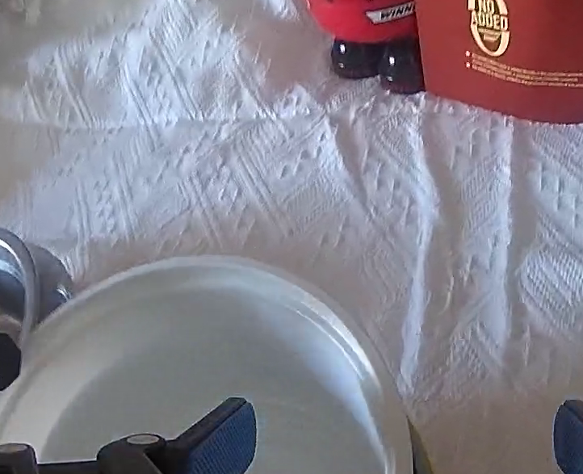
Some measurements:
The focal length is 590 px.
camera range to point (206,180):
40.5 cm
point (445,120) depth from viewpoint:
38.2 cm
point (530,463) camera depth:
23.5 cm
